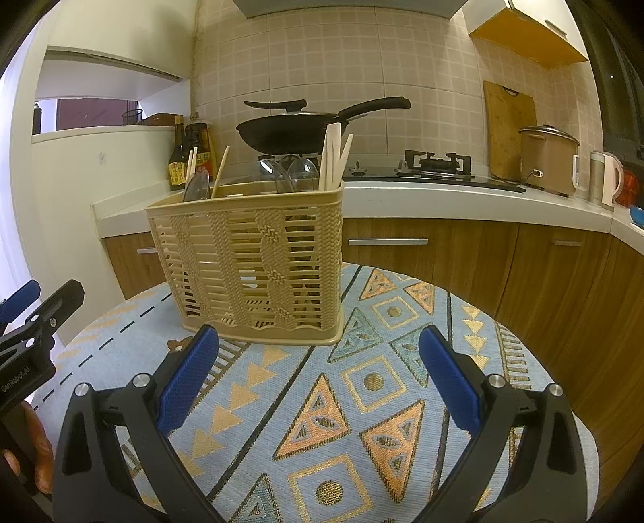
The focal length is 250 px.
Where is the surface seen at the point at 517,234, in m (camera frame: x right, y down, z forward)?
(0.419, -0.057, 0.400)

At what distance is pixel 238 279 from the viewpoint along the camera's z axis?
208mm

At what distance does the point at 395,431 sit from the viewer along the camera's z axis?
0.468 ft

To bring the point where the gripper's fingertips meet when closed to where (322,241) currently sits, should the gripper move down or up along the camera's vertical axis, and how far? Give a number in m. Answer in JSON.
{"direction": "up", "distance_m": 0.051}

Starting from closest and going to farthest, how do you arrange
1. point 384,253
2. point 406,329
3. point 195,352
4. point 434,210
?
point 195,352, point 406,329, point 434,210, point 384,253

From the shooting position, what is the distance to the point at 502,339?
0.207 metres

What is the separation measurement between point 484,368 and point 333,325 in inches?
6.13

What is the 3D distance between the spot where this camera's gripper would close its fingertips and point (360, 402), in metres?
0.091

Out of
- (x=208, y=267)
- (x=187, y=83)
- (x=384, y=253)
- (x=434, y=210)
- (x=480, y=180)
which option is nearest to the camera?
(x=208, y=267)

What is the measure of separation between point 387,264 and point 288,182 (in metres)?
0.293

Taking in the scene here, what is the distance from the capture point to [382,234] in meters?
0.422

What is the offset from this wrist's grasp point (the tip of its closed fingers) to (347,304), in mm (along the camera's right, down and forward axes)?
(30, 15, 164)

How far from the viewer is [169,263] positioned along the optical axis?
0.705ft

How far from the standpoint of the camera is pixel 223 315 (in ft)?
0.757

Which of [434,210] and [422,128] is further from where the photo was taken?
[422,128]

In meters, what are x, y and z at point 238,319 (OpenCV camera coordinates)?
(-0.082, 0.057, 0.230)

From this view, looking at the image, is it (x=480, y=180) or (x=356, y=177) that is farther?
(x=480, y=180)

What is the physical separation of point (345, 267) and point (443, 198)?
0.681ft

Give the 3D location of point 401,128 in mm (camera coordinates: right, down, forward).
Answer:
(321, -529, 844)

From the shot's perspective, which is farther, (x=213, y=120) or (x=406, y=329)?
(x=213, y=120)

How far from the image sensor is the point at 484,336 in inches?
8.48

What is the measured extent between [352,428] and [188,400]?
0.429 ft

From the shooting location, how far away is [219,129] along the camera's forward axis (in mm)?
882

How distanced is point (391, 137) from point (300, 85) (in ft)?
1.386

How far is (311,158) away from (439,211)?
0.426 m

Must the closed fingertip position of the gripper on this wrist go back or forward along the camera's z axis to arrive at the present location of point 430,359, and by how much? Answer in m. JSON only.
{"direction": "back", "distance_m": 0.039}

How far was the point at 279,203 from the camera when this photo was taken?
0.572ft
